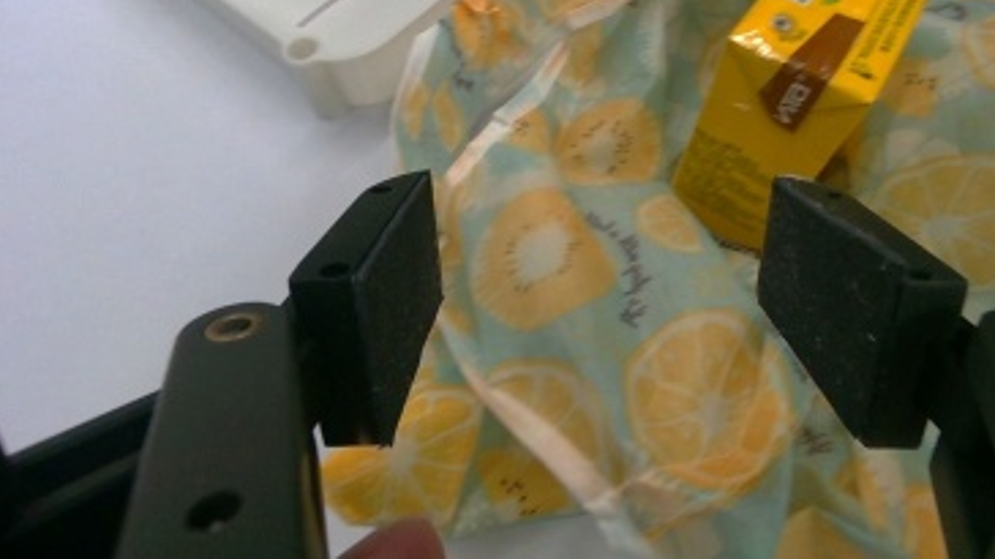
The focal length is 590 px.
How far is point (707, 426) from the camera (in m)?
0.14
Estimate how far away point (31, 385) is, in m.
0.21
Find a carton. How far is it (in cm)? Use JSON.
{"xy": [802, 69], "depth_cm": 14.9}
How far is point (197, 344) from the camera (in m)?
0.07
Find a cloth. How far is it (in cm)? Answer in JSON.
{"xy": [571, 314], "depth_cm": 15.2}
